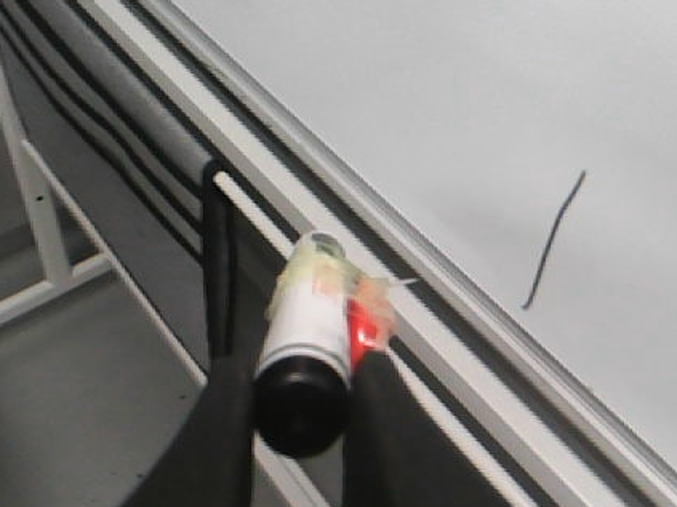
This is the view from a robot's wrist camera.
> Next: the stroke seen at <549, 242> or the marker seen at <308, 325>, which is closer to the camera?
The nearer one is the marker.
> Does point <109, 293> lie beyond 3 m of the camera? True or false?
False
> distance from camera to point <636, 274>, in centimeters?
About 26.5 cm from the camera.
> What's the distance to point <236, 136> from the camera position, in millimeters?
About 455 mm from the camera.
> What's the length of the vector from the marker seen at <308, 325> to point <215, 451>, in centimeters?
About 3.7 cm.
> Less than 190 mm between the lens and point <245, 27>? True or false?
False
